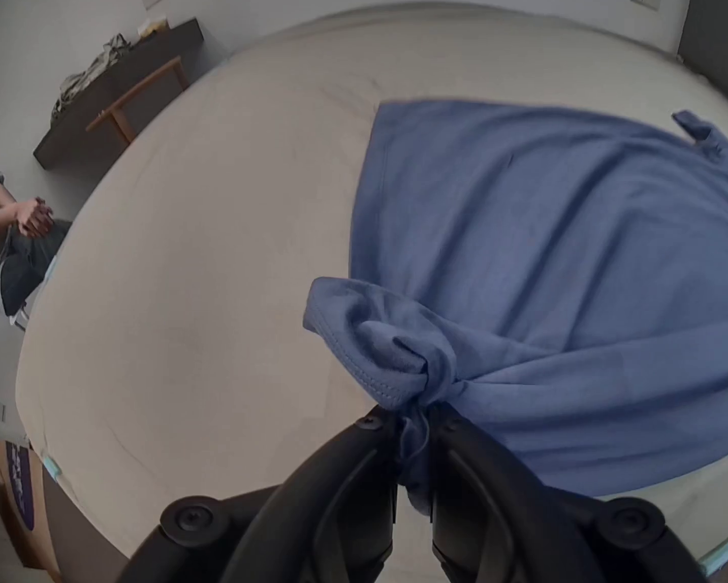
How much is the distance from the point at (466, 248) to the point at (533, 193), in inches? 3.0
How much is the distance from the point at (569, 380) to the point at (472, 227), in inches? 4.7
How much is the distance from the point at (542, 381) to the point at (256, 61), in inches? 36.2
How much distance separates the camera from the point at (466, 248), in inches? 7.1
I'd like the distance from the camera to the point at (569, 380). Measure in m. 0.124
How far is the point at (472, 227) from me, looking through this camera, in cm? 18.7
